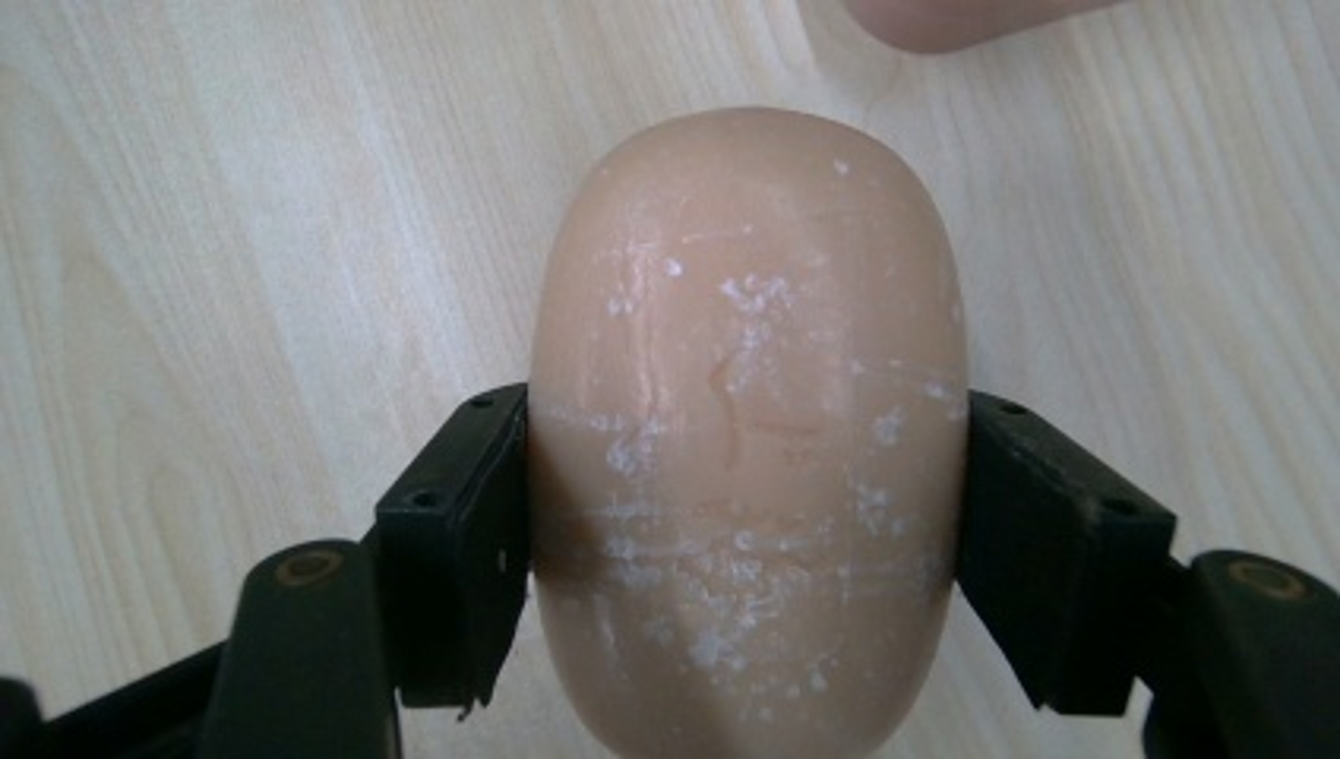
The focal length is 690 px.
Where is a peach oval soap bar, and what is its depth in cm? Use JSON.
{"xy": [750, 387], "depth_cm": 6.8}
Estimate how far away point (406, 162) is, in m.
0.150
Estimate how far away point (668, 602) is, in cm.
7.2
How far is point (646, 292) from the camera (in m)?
0.071
